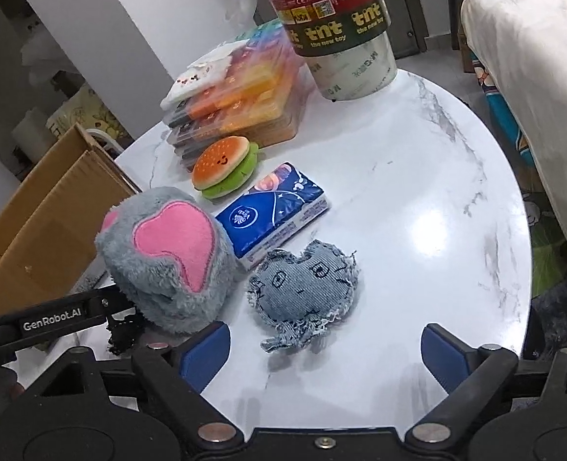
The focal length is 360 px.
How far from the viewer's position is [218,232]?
0.22 meters

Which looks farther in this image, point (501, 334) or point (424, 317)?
point (424, 317)

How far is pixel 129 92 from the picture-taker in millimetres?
952

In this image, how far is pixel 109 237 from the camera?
206 millimetres

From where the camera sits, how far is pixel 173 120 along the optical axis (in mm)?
350

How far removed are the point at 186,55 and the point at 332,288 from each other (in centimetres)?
104.1

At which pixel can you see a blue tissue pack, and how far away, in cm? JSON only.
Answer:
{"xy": [273, 214], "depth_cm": 24.3}

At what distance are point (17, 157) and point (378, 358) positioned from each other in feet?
7.92

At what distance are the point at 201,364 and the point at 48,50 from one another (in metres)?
1.30

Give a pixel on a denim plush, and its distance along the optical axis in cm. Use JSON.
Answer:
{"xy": [302, 290], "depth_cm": 19.8}

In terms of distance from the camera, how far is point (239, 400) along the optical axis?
0.636 feet

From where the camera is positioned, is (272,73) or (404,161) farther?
(272,73)

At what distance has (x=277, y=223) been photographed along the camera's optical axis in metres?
0.24

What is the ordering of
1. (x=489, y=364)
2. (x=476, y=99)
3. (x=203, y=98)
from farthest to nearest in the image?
(x=476, y=99) → (x=203, y=98) → (x=489, y=364)

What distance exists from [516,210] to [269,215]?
0.16 meters

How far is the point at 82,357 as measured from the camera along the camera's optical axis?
0.273ft

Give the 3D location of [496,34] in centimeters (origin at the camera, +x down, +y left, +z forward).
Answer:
(-57.6, -59.3, 80.9)

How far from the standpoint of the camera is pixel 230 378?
8.09 inches

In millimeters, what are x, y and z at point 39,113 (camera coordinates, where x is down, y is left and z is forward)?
(-620, 1320, 1564)
